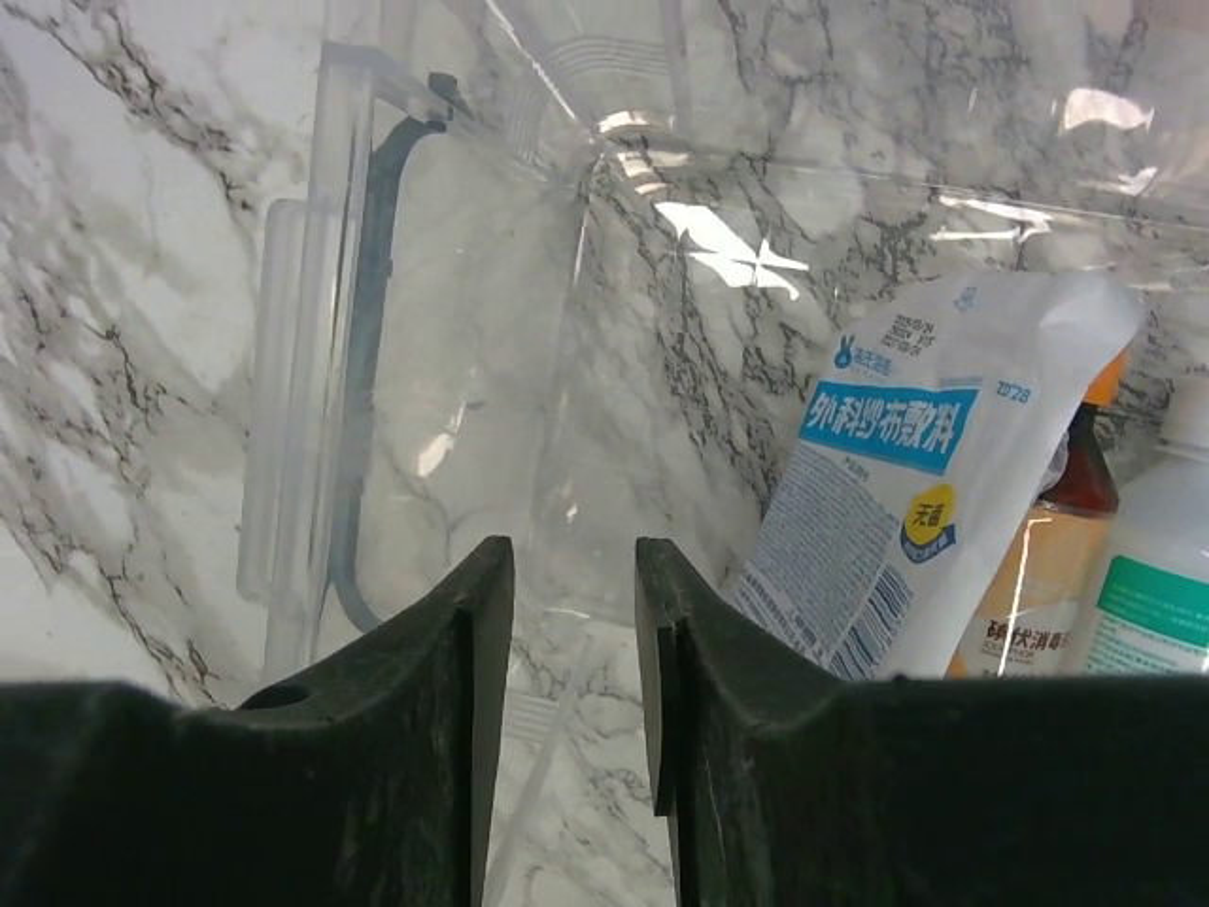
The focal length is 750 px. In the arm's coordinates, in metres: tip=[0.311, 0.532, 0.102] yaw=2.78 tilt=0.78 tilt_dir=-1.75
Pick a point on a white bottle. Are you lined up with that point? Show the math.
White bottle: at (1143, 613)
Spot straight below the gripper: (626, 487)
Offset right in the image: about 0.126 m
Offset up in the image: about -0.020 m
Image right, in the arm's axes = (cos(yaw), sin(yaw)) = (cos(2.78), sin(2.78)) = (-0.935, 0.354)
Image up, in the arm's axes = (-sin(yaw), cos(yaw)) = (-0.354, -0.935)
Move = offset right * image right + offset up * image up = 0.126 * (-0.935, 0.354) + (-0.020) * (-0.354, -0.935) = (-0.111, 0.063) m
New position = tip + move = (0.311, 0.532) + (-0.111, 0.063) = (0.200, 0.595) m
Length of the move = sqrt((-0.111)^2 + 0.063^2) = 0.128 m
Lined up (within 0.02 m)? 0.128 >= 0.02, so no
